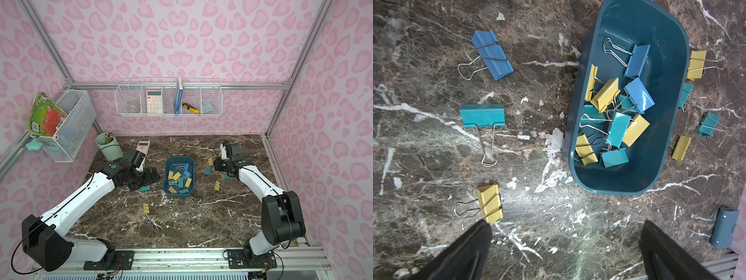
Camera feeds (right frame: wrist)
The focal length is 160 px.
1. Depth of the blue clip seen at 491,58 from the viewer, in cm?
Around 18.8 cm.
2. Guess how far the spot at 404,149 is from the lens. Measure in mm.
Maybe 195 mm.
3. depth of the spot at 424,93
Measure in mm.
193 mm from the camera.
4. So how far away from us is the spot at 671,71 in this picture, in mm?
Maybe 246 mm.
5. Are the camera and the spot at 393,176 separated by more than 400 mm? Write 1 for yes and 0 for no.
0
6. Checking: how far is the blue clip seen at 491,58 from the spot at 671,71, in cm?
My estimate is 26.8 cm.
